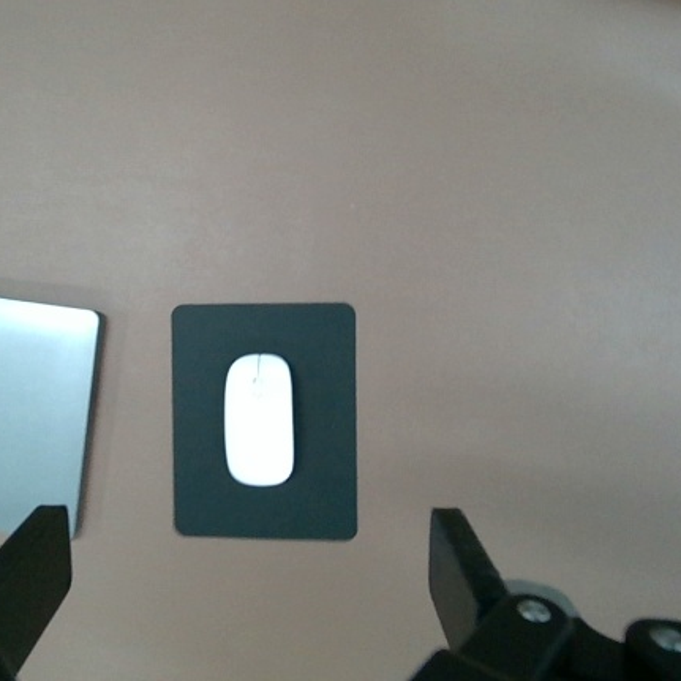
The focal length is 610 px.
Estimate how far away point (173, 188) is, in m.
0.550
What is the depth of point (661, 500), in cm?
51.3
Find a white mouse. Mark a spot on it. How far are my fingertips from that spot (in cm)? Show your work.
Where the fingertips would meet: at (249, 540), depth: about 16.4 cm
White mouse: at (259, 387), depth: about 51.7 cm
Ahead = object depth - fingertip depth = 51.7 - 16.4 = 35.3 cm
Right of the fingertips: about -1.3 cm
Down from the fingertips: about 0.5 cm
Distance = sqrt(ahead^2 + right^2 + down^2) = sqrt(35.3^2 + (-1.3)^2 + 0.5^2) = 35.3 cm
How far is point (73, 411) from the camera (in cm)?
54.7
